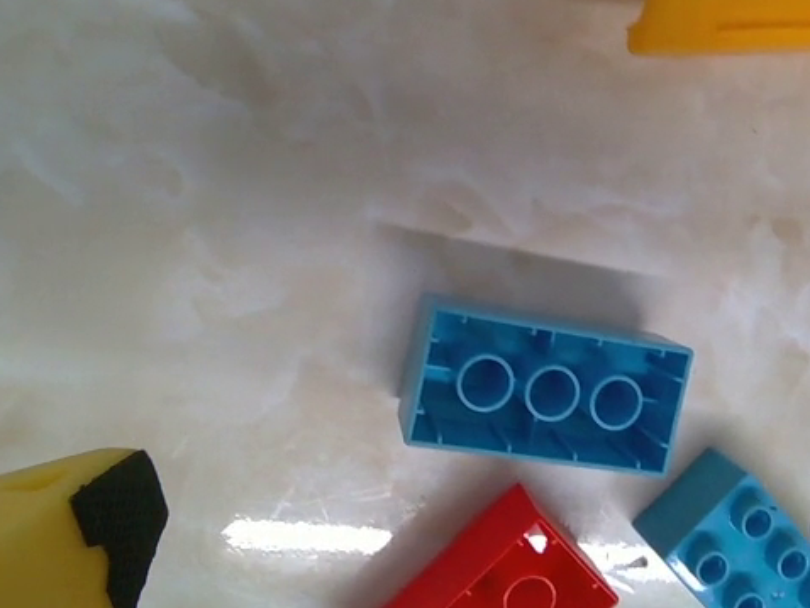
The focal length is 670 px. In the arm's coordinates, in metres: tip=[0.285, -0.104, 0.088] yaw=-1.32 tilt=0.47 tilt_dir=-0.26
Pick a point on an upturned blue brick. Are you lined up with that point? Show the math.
Upturned blue brick: at (546, 386)
Spot straight below the gripper: (422, 383)
Gap right in the picture ≈ 0.030 m
Gap up in the picture ≈ -0.003 m
Picture right, in the arm's axes = (cos(yaw), sin(yaw)) = (cos(-1.32), sin(-1.32)) = (0.248, -0.969)
Picture up, in the arm's axes = (-sin(yaw), cos(yaw)) = (0.969, 0.248)
Move = gap right × picture right + gap up × picture up = 0.030 × (0.248, -0.969) + (-0.003) × (0.969, 0.248) = (0.005, -0.030) m
New position = tip + move = (0.285, -0.104) + (0.005, -0.030) = (0.290, -0.134) m
Distance to move = √(0.005² + (-0.030)²) = 0.030 m
Lined up (within 0.02 m)? 0.030 ≥ 0.02, so no
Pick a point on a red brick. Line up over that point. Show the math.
Red brick: at (483, 598)
Spot straight below the gripper: (422, 383)
Gap right in the picture ≈ 0.016 m
Gap up in the picture ≈ -0.056 m
Picture right, in the arm's axes = (cos(yaw), sin(yaw)) = (cos(-1.32), sin(-1.32)) = (0.248, -0.969)
Picture up, in the arm's axes = (-sin(yaw), cos(yaw)) = (0.969, 0.248)
Move = gap right × picture right + gap up × picture up = 0.016 × (0.248, -0.969) + (-0.056) × (0.969, 0.248) = (-0.050, -0.029) m
New position = tip + move = (0.285, -0.104) + (-0.050, -0.029) = (0.235, -0.133) m
Distance to move = √((-0.050)² + (-0.029)²) = 0.058 m
Lined up already (within 0.02 m)? 0.058 ≥ 0.02, so no
